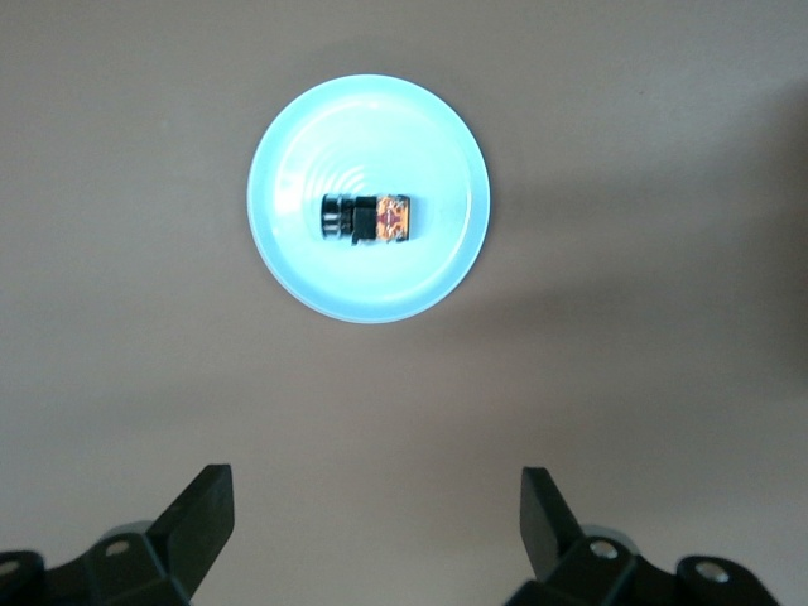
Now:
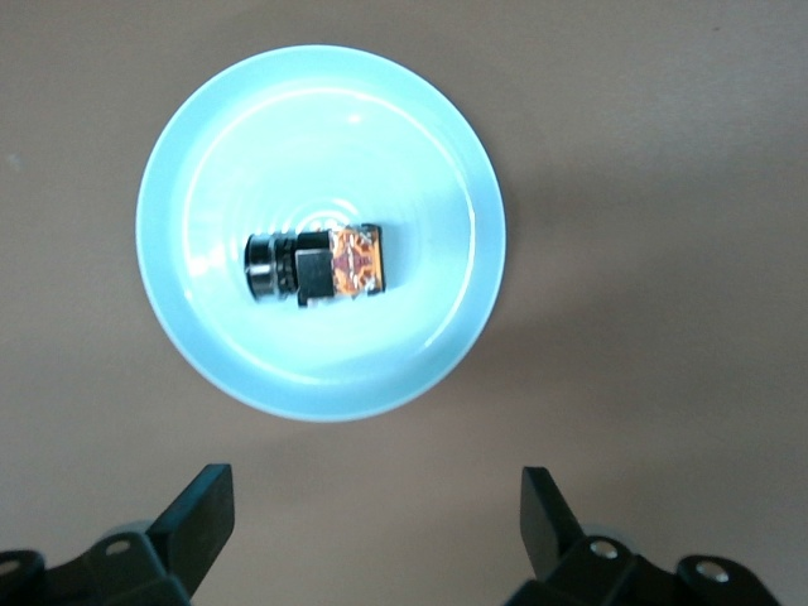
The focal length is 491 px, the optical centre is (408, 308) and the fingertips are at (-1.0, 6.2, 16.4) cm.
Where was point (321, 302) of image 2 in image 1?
[366, 242]
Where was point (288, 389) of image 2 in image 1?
[336, 299]
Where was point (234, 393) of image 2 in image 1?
[299, 296]
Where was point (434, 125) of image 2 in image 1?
[451, 135]
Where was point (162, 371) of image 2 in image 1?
[249, 280]
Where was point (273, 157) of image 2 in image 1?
[342, 143]
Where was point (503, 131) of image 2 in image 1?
[496, 143]
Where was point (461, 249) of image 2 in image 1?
[460, 218]
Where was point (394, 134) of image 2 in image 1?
[424, 138]
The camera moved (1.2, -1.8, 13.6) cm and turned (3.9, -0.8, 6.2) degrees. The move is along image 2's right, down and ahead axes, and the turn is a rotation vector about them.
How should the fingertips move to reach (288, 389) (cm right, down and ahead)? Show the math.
Match in image 1: (336, 299)
Lens distortion: small
With the camera's turn undone = (336, 299) rotated by (-3.9, 0.8, -6.2) degrees = (344, 340)
Shift in x = 344 - 288 = 56 px
Pixels from centre = 344 - 408 = -64 px
Depth = (focal length * move right - pixels from centre * move ahead) / shift = (491 * 1.2 - (-64) * 13.6) / 56 = (589.2 - (-870.4)) / 56 = 1459.6 / 56 = 26.1 cm
Right of the camera = (x - centre x) * depth / focal length = (288 - 408) * 26.1 / 491 = -6.4 cm
Down from the camera = (y - centre y) * depth / focal length = (389 - 308) * 26.1 / 491 = 4.3 cm
Offset = (right, down, depth) - fingertips = (-6.4, 4.3, 26.1) - (-1.0, 6.2, 16.4) = (-5.4, -1.9, 9.7) cm
Would closing now pinch that exact spot? no
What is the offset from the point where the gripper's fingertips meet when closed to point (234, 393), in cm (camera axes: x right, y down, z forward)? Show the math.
Match in image 1: (299, 296)
Lens distortion: small
With the camera's turn undone = (299, 296) rotated by (-3.9, 0.8, -6.2) degrees = (307, 341)
Shift in x = 307 - 234 = 73 px
Pixels from centre = 307 - 408 = -101 px
Depth = (focal length * move right - pixels from centre * move ahead) / shift = (491 * 1.2 - (-101) * 13.6) / 73 = (589.2 - (-1373.6)) / 73 = 1962.8 / 73 = 26.9 cm
Right of the camera = (x - centre x) * depth / focal length = (234 - 408) * 26.9 / 491 = -9.5 cm
Down from the camera = (y - centre y) * depth / focal length = (393 - 308) * 26.9 / 491 = 4.7 cm
Offset = (right, down, depth) - fingertips = (-9.5, 4.7, 26.9) - (-1.0, 6.2, 16.4) = (-8.5, -1.5, 10.5) cm
Would closing now pinch that exact spot? no
